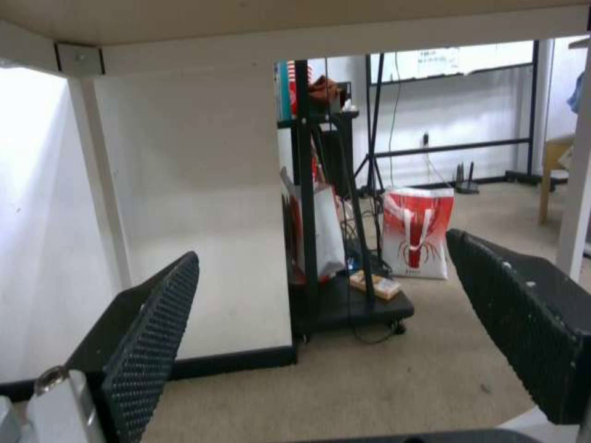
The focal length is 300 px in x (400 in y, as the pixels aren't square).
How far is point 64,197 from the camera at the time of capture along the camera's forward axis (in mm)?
800

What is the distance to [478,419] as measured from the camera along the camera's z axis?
0.709 m

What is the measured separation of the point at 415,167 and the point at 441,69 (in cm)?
70.4

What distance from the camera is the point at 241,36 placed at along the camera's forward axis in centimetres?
64.0

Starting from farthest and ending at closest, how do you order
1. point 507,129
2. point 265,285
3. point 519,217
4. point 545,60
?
point 507,129
point 545,60
point 519,217
point 265,285

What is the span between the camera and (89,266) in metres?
0.841

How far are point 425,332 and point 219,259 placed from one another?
707mm

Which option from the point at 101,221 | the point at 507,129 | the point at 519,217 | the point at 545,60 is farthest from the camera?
the point at 507,129

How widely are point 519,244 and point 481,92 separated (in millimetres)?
1712

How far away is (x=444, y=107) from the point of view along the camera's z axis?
2.859 meters

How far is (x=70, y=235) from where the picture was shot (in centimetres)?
82.1

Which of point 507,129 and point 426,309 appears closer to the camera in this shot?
point 426,309

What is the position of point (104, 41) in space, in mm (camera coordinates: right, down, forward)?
(-387, -280, 597)

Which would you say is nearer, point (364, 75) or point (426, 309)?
point (426, 309)

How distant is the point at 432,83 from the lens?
2801 millimetres

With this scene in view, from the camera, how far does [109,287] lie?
858 mm

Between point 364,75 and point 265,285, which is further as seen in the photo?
point 364,75

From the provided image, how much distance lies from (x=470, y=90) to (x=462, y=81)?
11.0 cm

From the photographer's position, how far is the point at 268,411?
0.792 metres

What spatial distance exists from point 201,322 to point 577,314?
3.012 feet

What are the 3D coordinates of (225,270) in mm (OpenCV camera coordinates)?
(-203, 97, 871)

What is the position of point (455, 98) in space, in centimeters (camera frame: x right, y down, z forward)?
(152.8, -91.9, 284.6)

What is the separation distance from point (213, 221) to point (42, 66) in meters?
0.435
